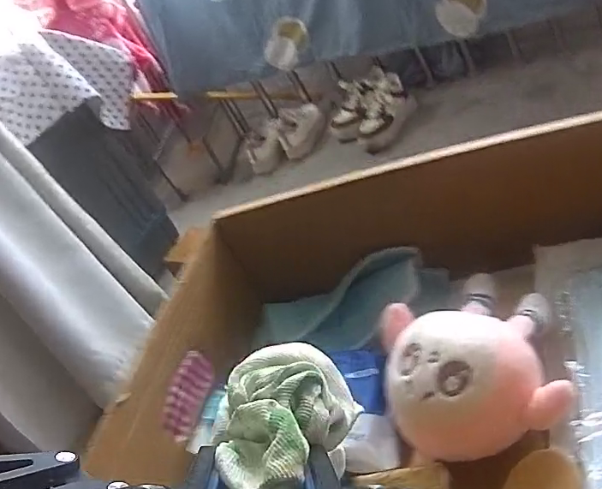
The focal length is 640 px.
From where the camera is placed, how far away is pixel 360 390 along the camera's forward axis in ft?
1.27

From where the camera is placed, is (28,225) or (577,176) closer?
(577,176)

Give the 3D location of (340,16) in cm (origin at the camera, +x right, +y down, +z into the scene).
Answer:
(11.6, -64.8, 174.3)

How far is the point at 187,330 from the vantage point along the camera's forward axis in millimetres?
445

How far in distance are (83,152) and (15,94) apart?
231 mm

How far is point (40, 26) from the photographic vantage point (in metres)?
1.87

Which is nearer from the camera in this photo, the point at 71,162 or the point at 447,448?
the point at 447,448

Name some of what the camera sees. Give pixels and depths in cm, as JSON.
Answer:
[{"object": "scrunchie", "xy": [276, 410], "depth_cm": 13.8}, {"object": "open cardboard box", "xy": [438, 179], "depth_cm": 41.5}, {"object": "pink plush", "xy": [455, 393], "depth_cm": 31.5}, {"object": "teal cloth", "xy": [353, 290], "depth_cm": 46.1}]

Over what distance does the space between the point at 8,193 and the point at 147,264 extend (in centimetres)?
52.0

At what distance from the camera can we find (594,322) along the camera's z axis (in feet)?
1.13

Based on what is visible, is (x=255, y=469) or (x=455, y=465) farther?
(x=455, y=465)

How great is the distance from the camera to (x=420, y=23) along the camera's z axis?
1673 millimetres

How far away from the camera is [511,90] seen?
160.3 centimetres

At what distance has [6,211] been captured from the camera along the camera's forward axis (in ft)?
3.81

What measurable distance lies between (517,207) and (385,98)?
133.9cm

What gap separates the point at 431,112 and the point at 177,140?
0.85 m

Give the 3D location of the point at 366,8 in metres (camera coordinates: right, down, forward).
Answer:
(0.186, -0.654, 1.691)

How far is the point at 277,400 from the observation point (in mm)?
142
